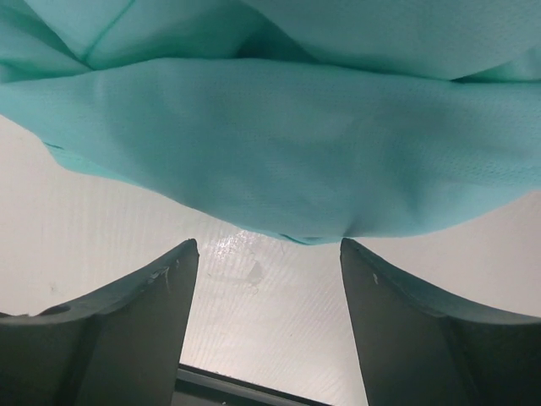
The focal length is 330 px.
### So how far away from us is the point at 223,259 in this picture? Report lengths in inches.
Depth: 8.0 inches.

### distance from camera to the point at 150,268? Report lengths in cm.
Maybe 10.6 centimeters.

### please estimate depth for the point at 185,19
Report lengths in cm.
The point at 185,19 sits about 10.6 centimeters away.

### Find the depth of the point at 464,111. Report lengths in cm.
Maybe 10.3 centimeters.

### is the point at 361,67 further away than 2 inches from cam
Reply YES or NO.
YES

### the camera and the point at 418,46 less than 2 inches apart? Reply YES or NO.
NO

